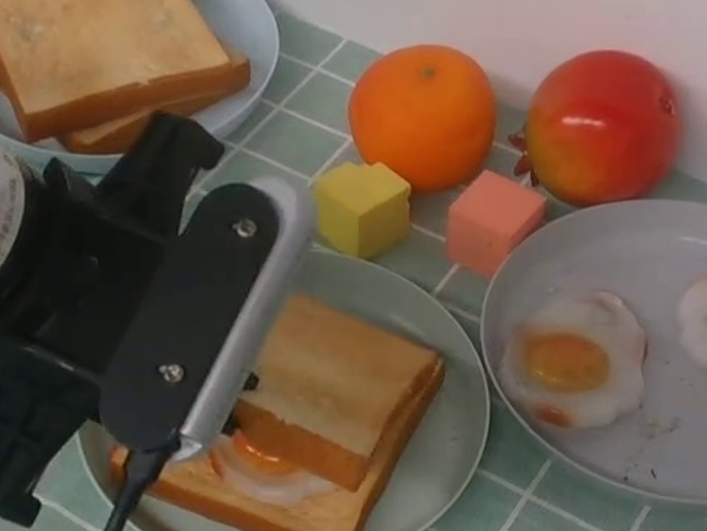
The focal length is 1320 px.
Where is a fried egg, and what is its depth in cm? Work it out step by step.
Pixel: (575, 352)
Edge pixels: (503, 359), (645, 359)
Size in pixels = 645 − 503 = 142 px
Real size ≈ 6.7 cm
Distance = focal length × real size / size in pixels = 1320 × 6.7 / 142 = 62.3 cm
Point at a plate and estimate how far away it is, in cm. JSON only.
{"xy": [704, 450], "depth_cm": 59.9}
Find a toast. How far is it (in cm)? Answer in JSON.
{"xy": [102, 45], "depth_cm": 71.4}
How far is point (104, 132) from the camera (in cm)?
69.9
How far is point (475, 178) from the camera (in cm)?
70.9
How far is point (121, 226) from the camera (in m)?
0.394
